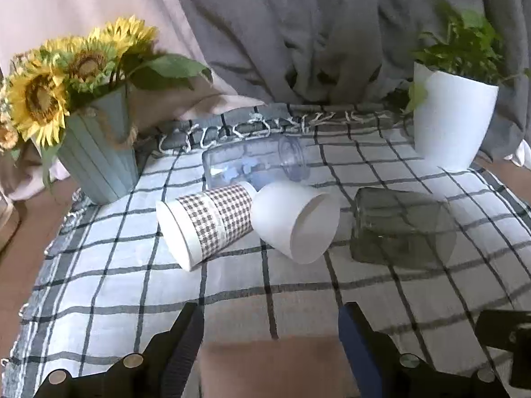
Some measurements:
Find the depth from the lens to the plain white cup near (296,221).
Close to 22.2cm.

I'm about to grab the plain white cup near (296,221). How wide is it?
8.6cm or so.

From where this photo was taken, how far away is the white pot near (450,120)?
I'd estimate 31.2cm.

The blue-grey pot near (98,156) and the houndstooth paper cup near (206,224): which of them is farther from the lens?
The blue-grey pot.

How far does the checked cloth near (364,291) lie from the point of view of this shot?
About 23.6cm.

